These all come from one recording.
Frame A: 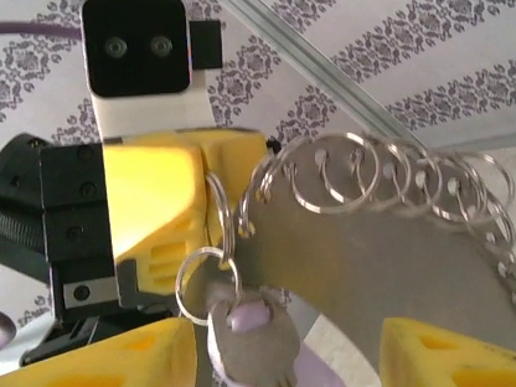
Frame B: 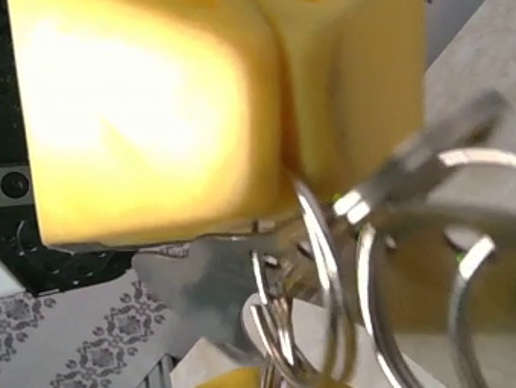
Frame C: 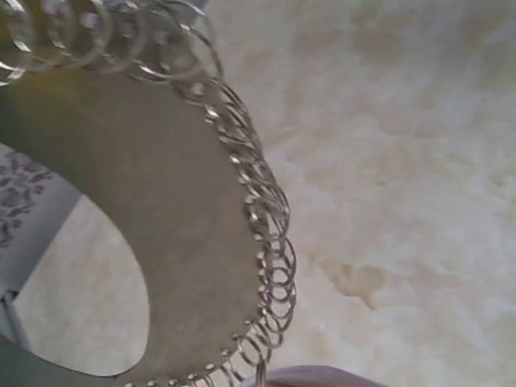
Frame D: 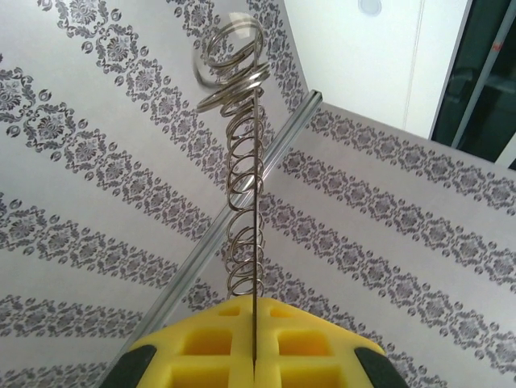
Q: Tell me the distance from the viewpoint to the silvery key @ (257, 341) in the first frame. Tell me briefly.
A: 11.6 cm, roughly.
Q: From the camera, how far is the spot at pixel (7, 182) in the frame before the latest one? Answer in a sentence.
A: I'd estimate 75.8 cm.
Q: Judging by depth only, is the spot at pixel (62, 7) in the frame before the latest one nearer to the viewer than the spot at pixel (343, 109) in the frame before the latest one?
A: Yes.
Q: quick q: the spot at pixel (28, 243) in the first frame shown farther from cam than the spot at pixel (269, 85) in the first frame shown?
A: No.
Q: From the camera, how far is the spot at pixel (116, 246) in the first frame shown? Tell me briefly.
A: Somewhere near 13.7 cm.
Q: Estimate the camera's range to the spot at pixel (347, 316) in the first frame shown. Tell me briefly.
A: Roughly 12.3 cm from the viewpoint.
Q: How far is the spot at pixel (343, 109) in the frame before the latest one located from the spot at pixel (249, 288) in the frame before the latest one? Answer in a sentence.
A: That's roughly 30.6 cm.
